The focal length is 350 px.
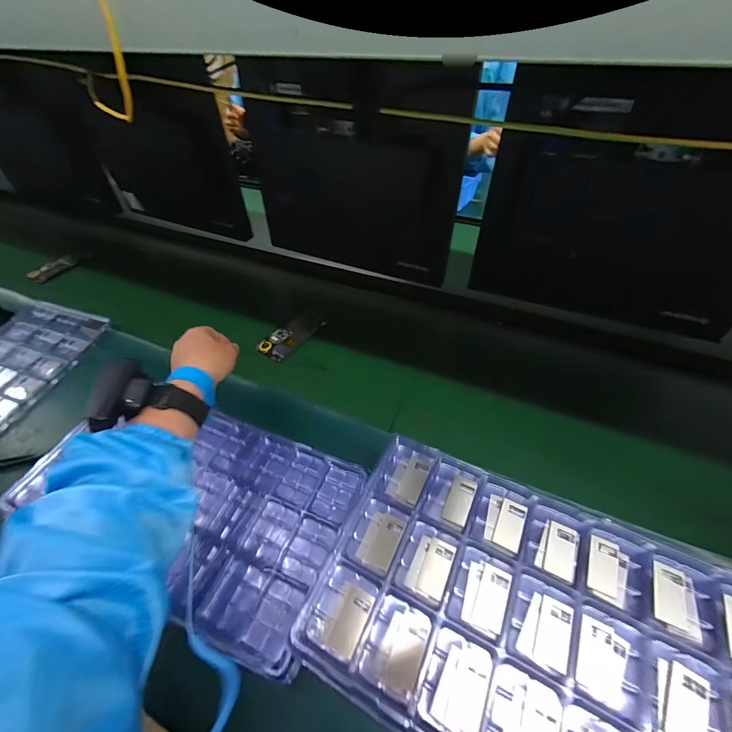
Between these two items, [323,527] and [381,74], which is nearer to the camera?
[323,527]

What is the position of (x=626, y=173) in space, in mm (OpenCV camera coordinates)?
(316, -233, 427)

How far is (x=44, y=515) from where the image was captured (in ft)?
0.832

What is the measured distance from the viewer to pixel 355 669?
0.844 ft

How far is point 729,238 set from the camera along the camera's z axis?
41.2 cm

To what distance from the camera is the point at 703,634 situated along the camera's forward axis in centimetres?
26.5

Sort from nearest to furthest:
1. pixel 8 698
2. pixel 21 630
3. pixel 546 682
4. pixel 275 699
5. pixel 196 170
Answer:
pixel 8 698
pixel 21 630
pixel 546 682
pixel 275 699
pixel 196 170

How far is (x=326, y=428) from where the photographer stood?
51.0cm

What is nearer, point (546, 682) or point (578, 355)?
point (546, 682)

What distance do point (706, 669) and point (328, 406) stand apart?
0.437 metres

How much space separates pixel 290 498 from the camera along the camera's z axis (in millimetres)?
407

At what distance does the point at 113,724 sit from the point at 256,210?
77.4cm

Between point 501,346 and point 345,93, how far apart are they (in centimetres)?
47.5

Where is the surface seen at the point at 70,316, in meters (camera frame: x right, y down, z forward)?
(-0.582, -0.098, 0.696)

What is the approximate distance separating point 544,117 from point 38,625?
652 millimetres

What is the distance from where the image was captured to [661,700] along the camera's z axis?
245mm

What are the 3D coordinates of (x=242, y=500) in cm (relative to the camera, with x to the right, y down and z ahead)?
(-14.2, 15.5, 40.7)

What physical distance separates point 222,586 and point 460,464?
0.270 m

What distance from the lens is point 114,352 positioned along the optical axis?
651mm

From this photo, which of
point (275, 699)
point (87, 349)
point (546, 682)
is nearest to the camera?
point (546, 682)

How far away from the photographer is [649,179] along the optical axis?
1.393 ft

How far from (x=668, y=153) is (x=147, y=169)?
0.955 m

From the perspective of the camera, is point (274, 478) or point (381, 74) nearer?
point (274, 478)
